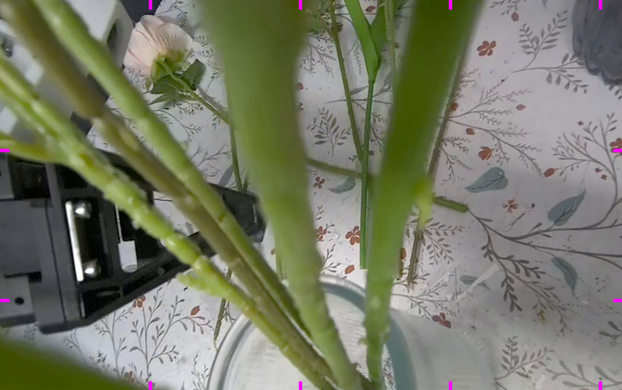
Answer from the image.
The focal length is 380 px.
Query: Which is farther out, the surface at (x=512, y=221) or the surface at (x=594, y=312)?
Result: surface at (x=512, y=221)
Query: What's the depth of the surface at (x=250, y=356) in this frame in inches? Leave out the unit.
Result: 5
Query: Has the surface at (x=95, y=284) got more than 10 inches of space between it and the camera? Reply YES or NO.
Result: NO
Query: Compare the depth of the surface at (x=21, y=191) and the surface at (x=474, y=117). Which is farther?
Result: surface at (x=474, y=117)
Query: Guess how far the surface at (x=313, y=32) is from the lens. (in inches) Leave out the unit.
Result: 18
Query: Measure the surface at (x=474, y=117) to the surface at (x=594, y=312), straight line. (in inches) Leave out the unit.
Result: 7
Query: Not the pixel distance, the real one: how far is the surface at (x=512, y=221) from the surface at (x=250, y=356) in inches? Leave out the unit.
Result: 9
